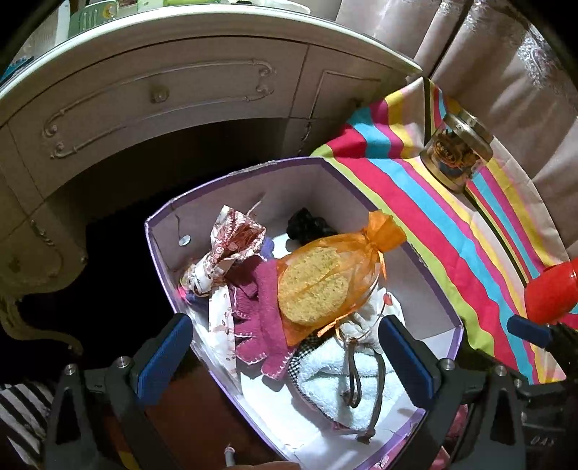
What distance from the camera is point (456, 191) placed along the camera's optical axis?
0.385 meters

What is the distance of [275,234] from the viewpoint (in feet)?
1.147

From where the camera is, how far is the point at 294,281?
0.790 feet

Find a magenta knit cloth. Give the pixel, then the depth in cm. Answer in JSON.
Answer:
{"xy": [263, 325], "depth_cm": 23.3}

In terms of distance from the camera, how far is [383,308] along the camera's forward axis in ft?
0.785

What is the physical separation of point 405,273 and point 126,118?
1.444 ft

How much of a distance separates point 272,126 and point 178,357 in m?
0.432

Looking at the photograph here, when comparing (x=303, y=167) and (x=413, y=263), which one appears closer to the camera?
(x=413, y=263)

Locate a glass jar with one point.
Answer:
(459, 152)

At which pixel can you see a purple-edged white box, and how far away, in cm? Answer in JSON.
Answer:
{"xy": [426, 289], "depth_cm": 24.6}

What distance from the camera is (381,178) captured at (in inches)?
12.88

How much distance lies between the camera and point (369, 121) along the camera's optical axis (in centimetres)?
35.0

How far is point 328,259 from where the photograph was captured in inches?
8.95

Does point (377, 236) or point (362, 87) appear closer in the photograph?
point (377, 236)

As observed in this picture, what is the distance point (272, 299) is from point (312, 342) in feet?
0.211

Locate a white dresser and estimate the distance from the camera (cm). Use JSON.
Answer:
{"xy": [162, 94], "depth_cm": 22.1}

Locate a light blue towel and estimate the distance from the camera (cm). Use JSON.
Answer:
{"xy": [325, 376], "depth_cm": 19.5}

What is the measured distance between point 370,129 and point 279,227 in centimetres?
24.6

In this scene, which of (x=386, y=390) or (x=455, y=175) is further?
(x=455, y=175)

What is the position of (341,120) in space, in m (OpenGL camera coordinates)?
(0.121, 0.280, -0.428)

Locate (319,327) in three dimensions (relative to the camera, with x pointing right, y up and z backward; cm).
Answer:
(3.3, -7.9, -21.1)

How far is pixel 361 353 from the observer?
0.639ft

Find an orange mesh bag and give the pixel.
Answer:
(325, 278)
